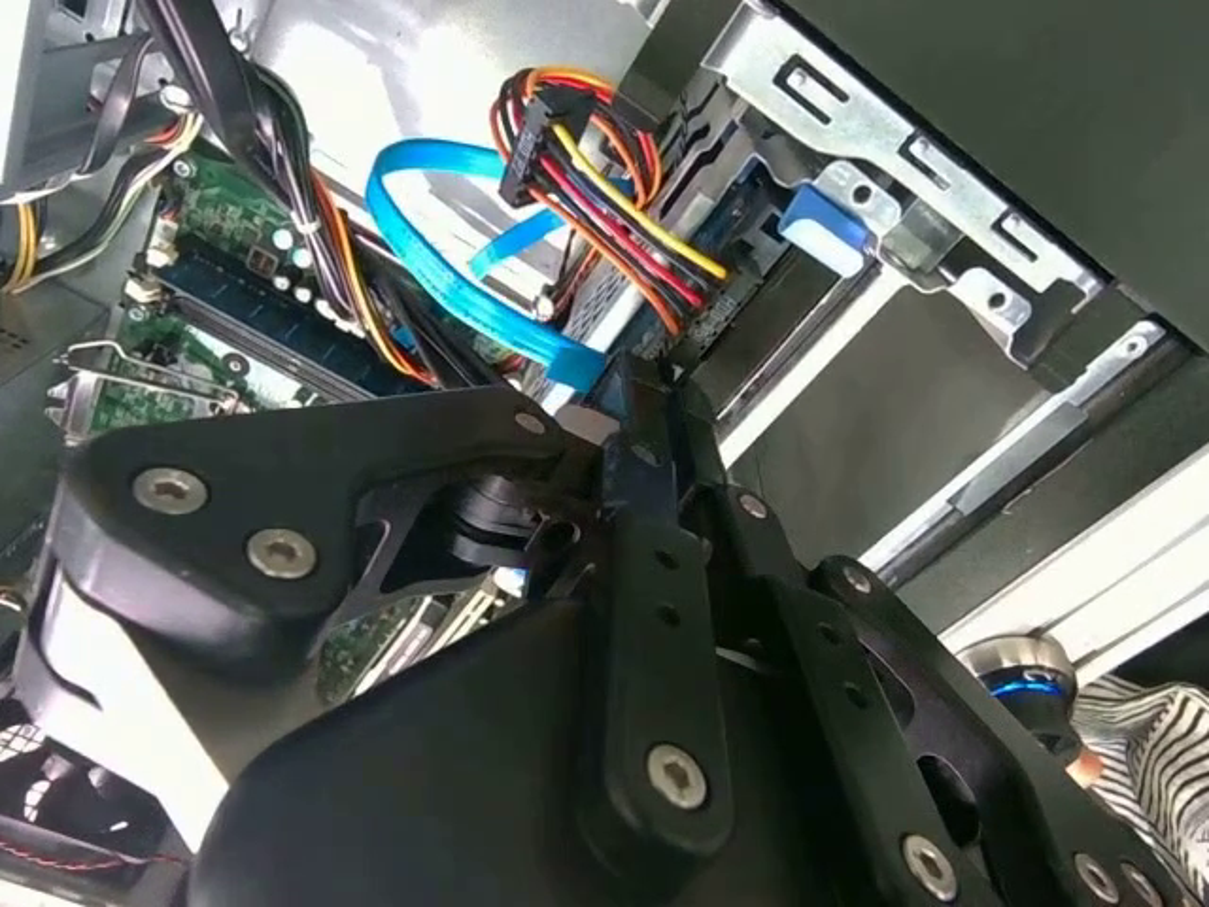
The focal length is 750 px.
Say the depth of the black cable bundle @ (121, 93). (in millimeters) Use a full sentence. Seen from the camera, the black cable bundle @ (121, 93) lies at a depth of 204mm.
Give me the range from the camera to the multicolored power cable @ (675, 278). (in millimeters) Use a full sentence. As far as I can tell, the multicolored power cable @ (675, 278) is 149mm from the camera.
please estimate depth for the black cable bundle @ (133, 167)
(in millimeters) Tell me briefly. The black cable bundle @ (133, 167) is at a depth of 277mm.
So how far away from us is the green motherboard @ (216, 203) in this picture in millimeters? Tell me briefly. The camera is separated from the green motherboard @ (216, 203) by 290mm.
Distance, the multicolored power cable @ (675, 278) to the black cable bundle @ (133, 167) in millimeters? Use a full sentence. The distance from the multicolored power cable @ (675, 278) to the black cable bundle @ (133, 167) is 240mm.
